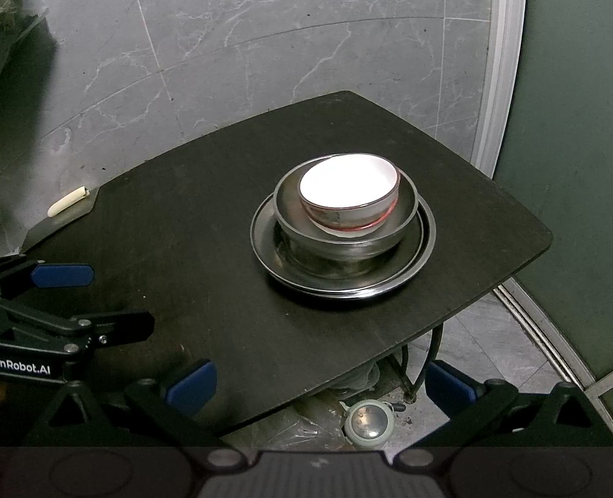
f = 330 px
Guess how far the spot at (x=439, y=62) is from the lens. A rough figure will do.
~25 inches

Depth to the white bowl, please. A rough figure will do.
~11 inches

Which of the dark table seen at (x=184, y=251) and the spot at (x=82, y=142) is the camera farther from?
The spot at (x=82, y=142)

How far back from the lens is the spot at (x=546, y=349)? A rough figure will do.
~34 inches

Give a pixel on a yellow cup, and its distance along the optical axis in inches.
Not in frame

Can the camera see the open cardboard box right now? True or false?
False

